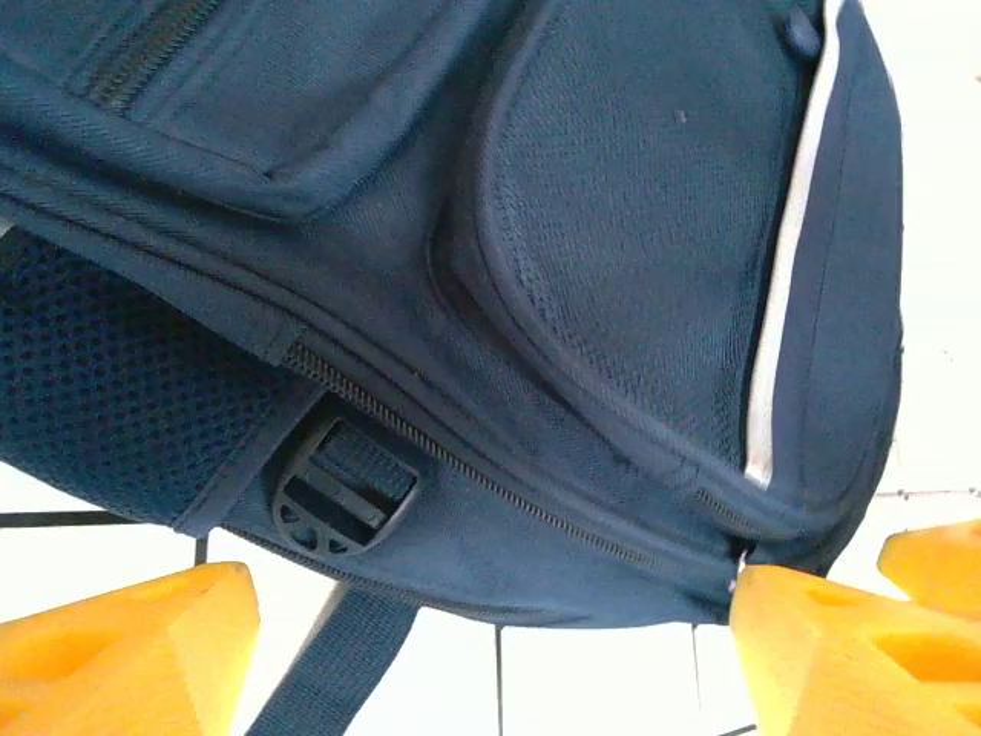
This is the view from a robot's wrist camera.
How much more forward travel do the fingers need to be level with the strap at (x=334, y=673) in inches? Digits only.
2.1
How much more forward travel do the fingers need to be level with the zip at (x=117, y=83) in inches? Digits only.
2.0
In this picture, the strap at (x=334, y=673) is left of the gripper or right?
left
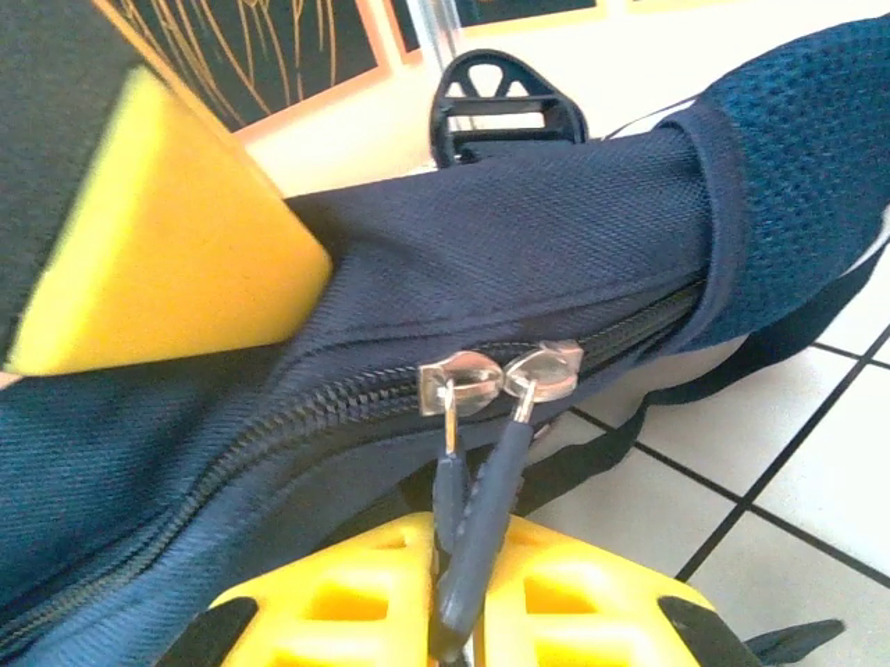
How much more forward travel do the fingers need to be level with the strap at (x=554, y=475) in inches? Digits only.
5.1
How much more forward travel do the fingers need to be level with the bag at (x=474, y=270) in inches? Digits only.
0.7
In this picture, the zipper teeth is left of the gripper or right?
left
